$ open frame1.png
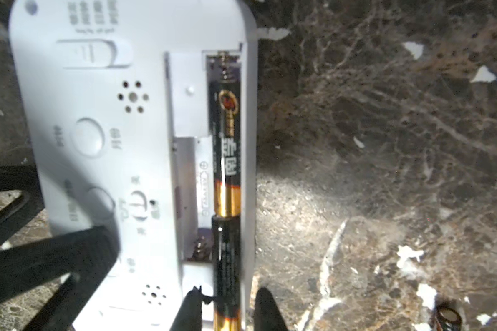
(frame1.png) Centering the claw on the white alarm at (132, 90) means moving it 1.1 inches left and 2.5 inches up.
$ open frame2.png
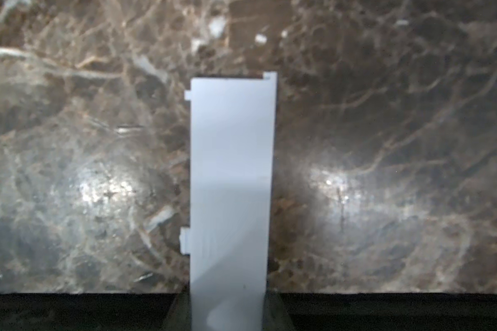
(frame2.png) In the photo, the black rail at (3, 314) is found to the left of the gripper.
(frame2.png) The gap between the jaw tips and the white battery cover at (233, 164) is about 1.8 inches.
